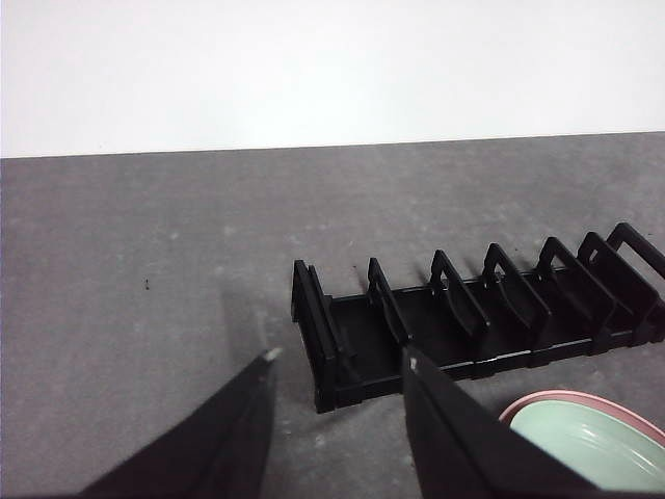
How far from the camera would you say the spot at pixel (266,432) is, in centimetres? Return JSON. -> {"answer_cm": 10.9}
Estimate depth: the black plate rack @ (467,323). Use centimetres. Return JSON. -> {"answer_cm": 47.1}
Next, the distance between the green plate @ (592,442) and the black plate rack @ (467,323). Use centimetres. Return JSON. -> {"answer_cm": 14.8}
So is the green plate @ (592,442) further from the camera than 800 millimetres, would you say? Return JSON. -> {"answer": false}
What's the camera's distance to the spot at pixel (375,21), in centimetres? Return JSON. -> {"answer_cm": 68.4}
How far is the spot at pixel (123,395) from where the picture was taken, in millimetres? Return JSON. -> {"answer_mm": 413}
